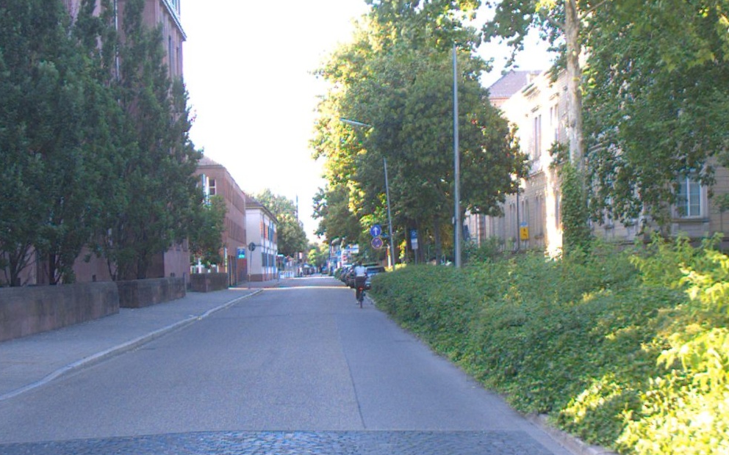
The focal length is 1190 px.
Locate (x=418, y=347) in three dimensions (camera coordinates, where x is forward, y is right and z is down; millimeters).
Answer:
(25412, 1148, 2455)

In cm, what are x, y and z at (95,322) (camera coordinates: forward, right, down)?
(3567, -812, 274)

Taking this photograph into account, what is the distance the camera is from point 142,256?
48.6 meters

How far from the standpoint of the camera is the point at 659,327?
471 inches

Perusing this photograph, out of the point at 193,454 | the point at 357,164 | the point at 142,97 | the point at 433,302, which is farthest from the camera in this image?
the point at 357,164

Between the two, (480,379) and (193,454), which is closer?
(193,454)

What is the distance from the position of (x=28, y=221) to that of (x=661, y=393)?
64.0ft

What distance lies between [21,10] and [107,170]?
38.6 ft

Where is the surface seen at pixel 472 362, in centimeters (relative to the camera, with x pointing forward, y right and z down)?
(1705, 155, 185)

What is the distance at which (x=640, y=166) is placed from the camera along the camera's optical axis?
44324 mm

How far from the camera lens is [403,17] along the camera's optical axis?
24.1 metres

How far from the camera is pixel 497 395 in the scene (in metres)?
14.2

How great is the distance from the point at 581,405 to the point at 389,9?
44.3 ft

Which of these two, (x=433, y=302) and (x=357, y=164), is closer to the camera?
(x=433, y=302)

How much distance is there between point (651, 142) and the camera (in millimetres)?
44478

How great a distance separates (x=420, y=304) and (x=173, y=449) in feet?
57.5

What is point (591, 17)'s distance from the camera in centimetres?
2328

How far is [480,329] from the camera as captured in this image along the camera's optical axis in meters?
16.8

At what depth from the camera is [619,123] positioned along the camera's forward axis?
46620 mm

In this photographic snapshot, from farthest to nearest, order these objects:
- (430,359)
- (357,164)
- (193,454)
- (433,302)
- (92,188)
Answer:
1. (357,164)
2. (92,188)
3. (433,302)
4. (430,359)
5. (193,454)

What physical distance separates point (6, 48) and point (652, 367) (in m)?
19.4

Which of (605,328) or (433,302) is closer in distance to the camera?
(605,328)

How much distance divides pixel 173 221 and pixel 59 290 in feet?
58.2
